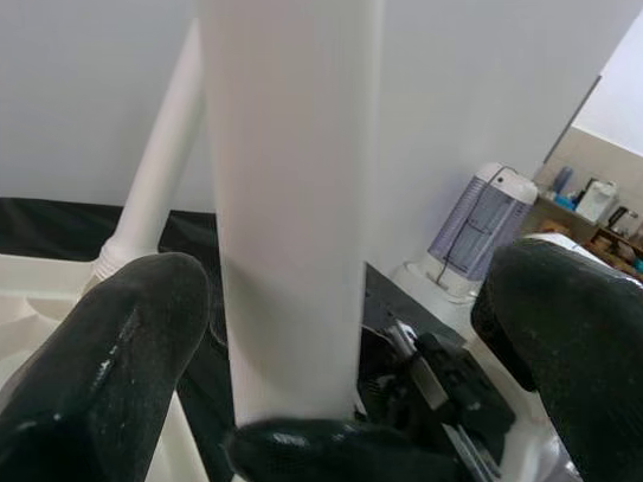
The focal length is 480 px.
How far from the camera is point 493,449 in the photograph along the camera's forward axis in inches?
6.76

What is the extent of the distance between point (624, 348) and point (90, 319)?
0.075m

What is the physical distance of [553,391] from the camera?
0.258 ft

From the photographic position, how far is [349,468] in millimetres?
116

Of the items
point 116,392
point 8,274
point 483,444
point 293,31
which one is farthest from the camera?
point 8,274

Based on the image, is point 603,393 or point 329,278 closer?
point 603,393

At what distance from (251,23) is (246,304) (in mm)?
57

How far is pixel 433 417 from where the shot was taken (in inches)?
6.61

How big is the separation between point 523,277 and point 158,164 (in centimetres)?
35.0

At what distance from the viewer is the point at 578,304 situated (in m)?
0.078

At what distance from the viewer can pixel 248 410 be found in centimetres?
12.0

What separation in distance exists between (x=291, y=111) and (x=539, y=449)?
0.168 metres

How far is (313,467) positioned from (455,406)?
6.9cm

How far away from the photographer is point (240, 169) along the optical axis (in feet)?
0.312

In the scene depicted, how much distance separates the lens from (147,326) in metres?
0.072

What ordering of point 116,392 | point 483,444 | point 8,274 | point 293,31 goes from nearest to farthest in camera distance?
1. point 116,392
2. point 293,31
3. point 483,444
4. point 8,274

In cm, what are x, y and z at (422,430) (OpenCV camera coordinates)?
(3.5, 6.7, 17.2)

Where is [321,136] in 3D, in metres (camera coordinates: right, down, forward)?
(0.000, -0.020, 0.092)

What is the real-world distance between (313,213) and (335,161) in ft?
0.037

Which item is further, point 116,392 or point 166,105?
point 166,105

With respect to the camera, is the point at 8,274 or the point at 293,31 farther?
the point at 8,274

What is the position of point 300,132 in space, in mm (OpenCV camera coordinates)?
(-4, -21, 91)

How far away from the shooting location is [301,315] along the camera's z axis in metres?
0.106
